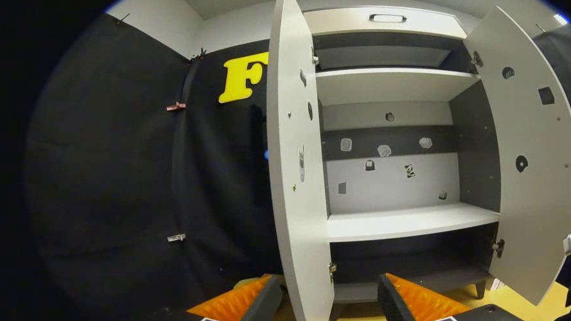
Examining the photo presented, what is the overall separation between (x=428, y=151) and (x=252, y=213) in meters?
0.796

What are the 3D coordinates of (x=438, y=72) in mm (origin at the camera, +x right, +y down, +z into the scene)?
(395, -297, 406)

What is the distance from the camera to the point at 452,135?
57.9cm

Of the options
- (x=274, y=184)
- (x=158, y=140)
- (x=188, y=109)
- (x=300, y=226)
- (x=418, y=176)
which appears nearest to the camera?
(x=274, y=184)

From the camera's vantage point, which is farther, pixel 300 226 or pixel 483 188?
pixel 483 188

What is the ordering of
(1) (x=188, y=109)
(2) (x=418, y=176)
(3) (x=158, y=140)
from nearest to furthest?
(2) (x=418, y=176), (3) (x=158, y=140), (1) (x=188, y=109)

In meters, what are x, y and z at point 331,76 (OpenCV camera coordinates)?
(0.110, -0.256, 0.496)

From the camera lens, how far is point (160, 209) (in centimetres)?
80.3

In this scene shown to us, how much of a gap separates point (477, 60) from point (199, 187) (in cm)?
122.7

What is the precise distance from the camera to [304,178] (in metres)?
0.295

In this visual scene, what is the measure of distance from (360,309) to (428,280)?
24.4cm

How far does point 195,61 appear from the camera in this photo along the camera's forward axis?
109.3 centimetres

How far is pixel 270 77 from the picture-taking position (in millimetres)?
228

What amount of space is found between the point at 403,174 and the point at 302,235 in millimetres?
544

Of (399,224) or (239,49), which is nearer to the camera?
(399,224)

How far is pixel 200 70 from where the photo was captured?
1.077m

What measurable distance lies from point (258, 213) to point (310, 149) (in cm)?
65.0

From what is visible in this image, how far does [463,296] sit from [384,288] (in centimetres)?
63.8

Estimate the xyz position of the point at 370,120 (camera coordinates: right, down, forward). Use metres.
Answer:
(0.296, -0.168, 0.683)

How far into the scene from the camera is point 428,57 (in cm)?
54.0

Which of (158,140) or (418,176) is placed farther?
(158,140)

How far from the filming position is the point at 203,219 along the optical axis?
927 millimetres

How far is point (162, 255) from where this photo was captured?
2.360ft
